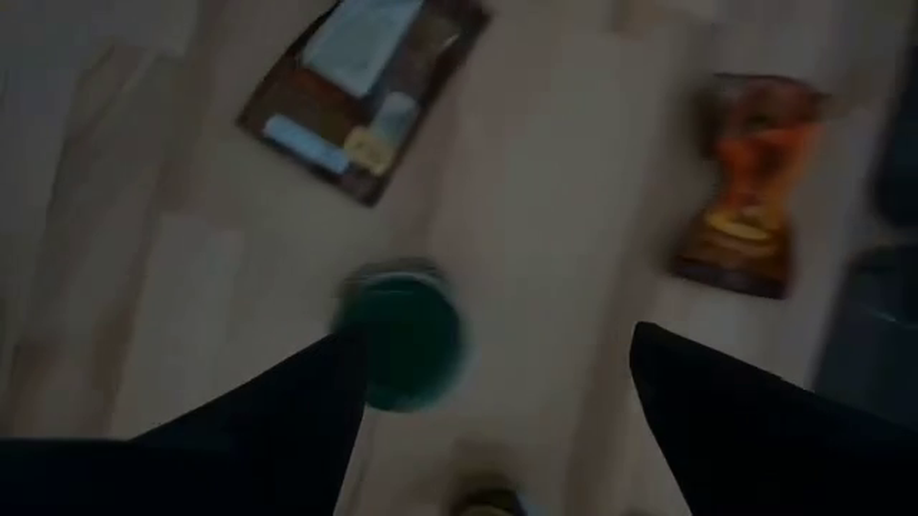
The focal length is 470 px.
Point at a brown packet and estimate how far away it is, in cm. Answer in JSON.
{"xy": [346, 93], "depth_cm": 23.5}
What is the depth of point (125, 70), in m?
0.235
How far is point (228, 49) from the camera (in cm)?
24.0
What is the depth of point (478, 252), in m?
0.262
